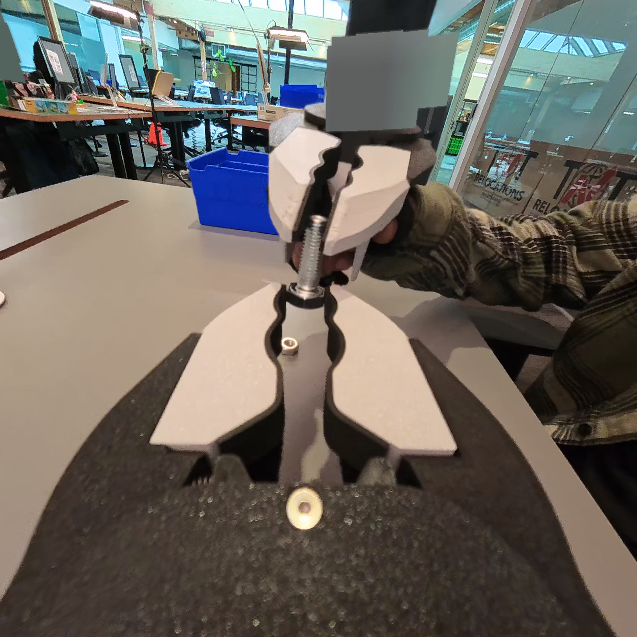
Between point x=520, y=185 and point x=310, y=496, the one closer to the camera is point x=310, y=496.
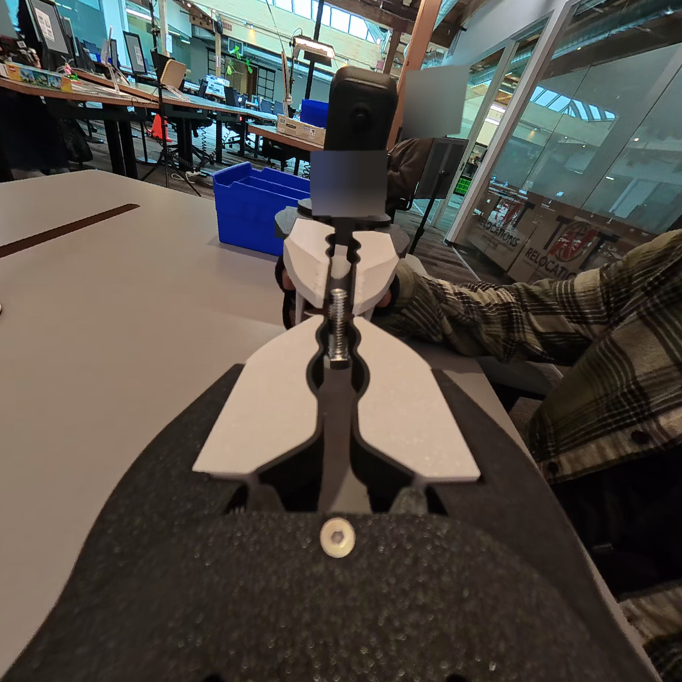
Between point x=20, y=430 and point x=225, y=412, the one closer to the camera is point x=225, y=412.
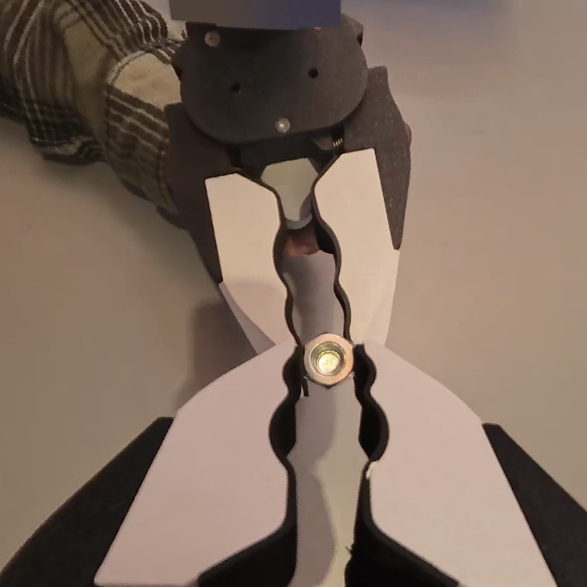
Between point x=431, y=87 and point x=167, y=371, the one closer to the camera is point x=167, y=371.
